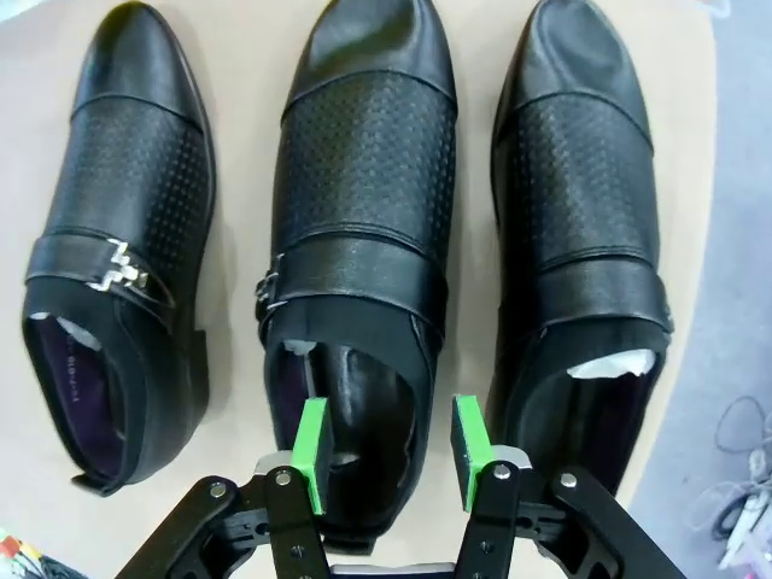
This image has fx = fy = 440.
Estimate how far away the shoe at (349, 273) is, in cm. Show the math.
Real size ≈ 6.8 cm
Opposite edges: (269, 269), (446, 280)
Apparent size = √((446 − 269)² + (280 − 269)²) = 177 px
Distance = focal length × real size ÷ apparent size = 440 × 6.8 ÷ 177 = 16.9 cm
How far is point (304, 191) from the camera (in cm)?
16.7
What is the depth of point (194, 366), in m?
0.232
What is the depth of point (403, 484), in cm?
15.9
